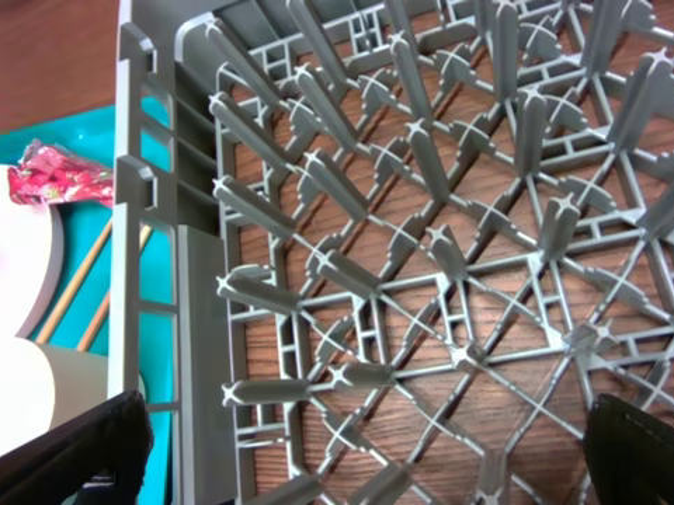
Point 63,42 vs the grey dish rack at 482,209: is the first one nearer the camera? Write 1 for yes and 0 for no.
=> 0
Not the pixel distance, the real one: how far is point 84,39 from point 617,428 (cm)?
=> Looks like 55.4 centimeters.
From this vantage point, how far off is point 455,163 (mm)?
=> That's 279 millimeters.
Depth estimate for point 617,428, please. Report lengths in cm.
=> Somewhere near 8.0 centimeters.
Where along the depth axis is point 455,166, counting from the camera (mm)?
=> Point 455,166 sits about 280 millimeters away.
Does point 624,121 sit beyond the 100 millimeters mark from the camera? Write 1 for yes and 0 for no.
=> 1
